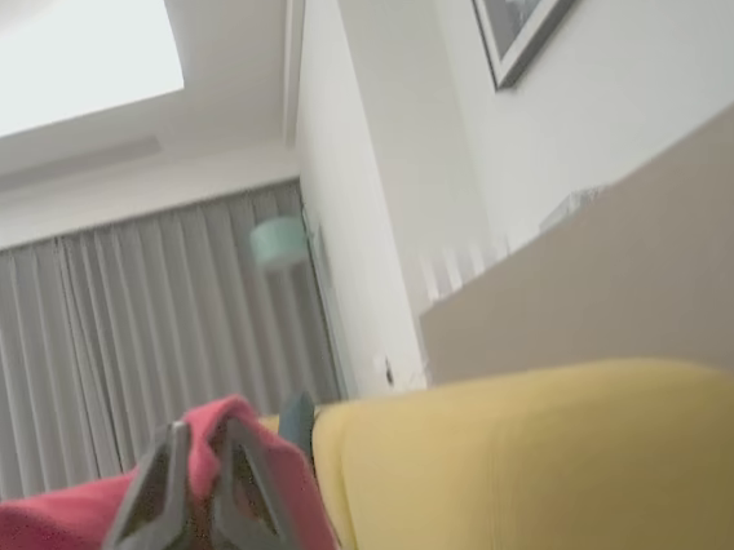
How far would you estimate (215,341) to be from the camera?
383.2 cm

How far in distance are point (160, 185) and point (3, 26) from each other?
1.40 m

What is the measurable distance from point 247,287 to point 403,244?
207.8 centimetres

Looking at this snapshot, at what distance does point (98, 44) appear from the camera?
298.9 centimetres

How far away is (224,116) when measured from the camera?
3703mm

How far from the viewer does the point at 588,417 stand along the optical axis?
60.2 centimetres

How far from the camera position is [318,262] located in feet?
12.73

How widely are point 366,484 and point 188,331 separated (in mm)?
2857

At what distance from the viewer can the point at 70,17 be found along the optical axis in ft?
9.02

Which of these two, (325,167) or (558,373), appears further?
(325,167)

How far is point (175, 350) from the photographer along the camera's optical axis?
3.78 m

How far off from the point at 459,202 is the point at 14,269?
296.4 cm

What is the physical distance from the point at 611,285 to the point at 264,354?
10.169ft

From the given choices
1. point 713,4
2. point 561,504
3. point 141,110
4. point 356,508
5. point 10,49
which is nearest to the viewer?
point 561,504

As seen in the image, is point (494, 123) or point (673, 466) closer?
point (673, 466)

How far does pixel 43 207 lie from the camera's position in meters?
3.79

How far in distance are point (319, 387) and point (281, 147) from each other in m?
1.49

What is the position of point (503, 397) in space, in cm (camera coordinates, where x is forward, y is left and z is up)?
(65.9, -12.9, -12.0)

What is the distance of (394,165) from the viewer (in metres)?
2.08

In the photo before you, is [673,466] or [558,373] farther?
[558,373]

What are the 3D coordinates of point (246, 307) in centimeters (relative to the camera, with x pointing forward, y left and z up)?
(390.5, 72.5, -18.8)

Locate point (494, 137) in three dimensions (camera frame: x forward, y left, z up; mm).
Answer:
(1935, -321, 356)

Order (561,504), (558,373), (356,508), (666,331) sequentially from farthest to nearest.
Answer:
(356,508), (666,331), (558,373), (561,504)
